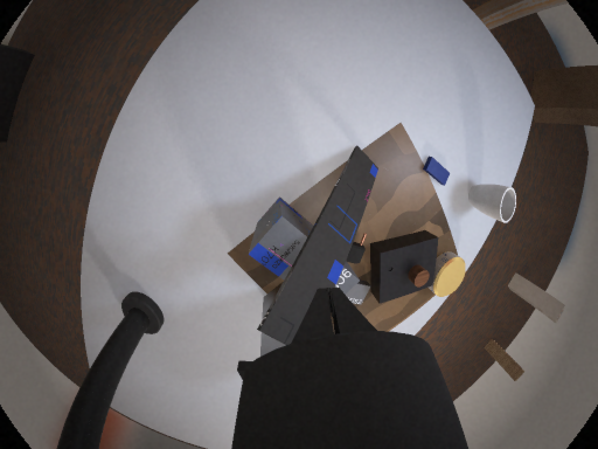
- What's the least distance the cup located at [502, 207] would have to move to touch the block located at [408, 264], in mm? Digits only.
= 111
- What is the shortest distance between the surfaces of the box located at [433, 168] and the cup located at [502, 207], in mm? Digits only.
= 71
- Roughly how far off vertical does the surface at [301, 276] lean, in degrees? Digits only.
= 49
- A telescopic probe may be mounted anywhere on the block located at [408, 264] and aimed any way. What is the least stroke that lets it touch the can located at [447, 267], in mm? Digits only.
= 9
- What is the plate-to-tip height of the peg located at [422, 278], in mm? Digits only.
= 20
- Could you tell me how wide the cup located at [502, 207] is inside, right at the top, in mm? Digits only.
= 54
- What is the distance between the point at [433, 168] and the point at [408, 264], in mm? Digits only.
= 155
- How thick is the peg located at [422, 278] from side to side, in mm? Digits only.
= 29
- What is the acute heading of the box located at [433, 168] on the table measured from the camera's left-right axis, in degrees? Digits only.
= 27
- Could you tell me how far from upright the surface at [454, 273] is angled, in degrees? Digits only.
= 90
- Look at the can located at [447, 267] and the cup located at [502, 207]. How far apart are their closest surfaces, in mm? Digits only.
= 92
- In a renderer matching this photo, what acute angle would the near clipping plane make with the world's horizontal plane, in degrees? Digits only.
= 18
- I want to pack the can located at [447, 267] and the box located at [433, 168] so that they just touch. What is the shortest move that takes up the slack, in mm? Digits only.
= 128
